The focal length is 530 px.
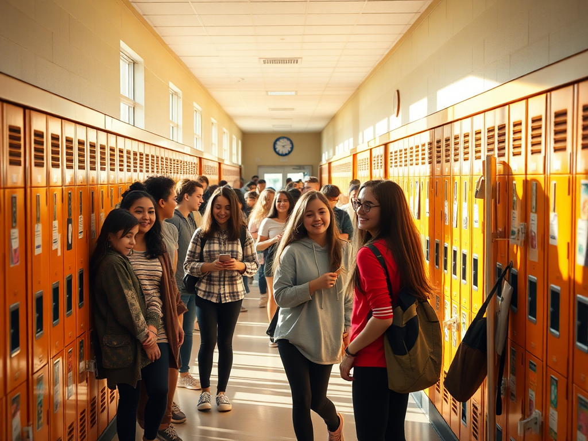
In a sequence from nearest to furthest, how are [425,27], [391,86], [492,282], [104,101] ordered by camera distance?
1. [492,282]
2. [104,101]
3. [425,27]
4. [391,86]

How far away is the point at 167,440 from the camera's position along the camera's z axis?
10.2ft

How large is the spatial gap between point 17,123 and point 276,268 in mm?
1344

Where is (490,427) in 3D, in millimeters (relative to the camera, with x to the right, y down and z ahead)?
(863, 911, 2311)

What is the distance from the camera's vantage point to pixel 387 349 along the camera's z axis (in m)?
2.05

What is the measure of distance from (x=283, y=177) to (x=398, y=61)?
509 inches

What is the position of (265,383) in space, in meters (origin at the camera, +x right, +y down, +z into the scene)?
(-0.23, 1.32, 4.23)

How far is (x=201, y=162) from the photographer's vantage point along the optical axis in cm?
891

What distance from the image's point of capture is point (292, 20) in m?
5.42

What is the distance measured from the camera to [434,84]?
14.7ft

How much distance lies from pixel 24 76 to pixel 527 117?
2.42 metres

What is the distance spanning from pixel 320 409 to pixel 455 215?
1406mm

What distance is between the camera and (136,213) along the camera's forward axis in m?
2.84

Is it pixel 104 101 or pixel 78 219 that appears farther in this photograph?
pixel 104 101

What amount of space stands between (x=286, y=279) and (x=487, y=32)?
6.55 feet

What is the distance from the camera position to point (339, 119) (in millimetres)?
12406

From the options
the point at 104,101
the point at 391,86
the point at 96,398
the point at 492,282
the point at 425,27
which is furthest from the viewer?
the point at 391,86

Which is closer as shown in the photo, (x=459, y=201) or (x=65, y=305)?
(x=65, y=305)

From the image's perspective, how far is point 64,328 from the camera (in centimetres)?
264

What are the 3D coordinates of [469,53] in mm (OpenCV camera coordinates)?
(1200, -1141, 3592)

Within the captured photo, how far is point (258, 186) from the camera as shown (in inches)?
384

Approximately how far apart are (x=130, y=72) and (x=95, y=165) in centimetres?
247

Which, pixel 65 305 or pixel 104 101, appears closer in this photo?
pixel 65 305
